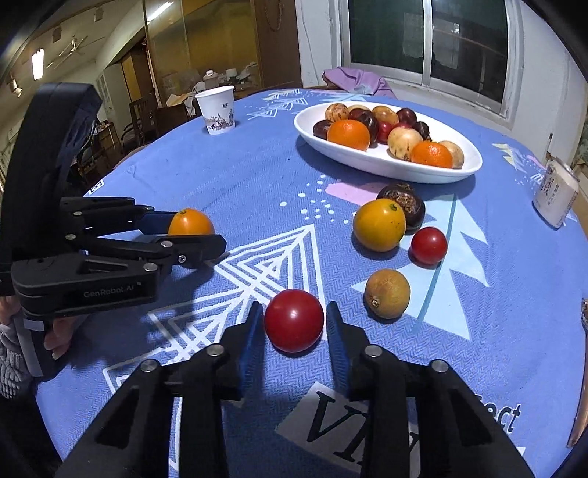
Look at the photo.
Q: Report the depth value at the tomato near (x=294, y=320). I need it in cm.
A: 10.3
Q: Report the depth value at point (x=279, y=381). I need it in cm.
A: 10.6
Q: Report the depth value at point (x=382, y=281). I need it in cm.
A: 11.7
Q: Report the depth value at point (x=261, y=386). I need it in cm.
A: 10.5
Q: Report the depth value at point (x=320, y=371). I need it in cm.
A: 10.9
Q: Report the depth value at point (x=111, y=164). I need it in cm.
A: 221.8
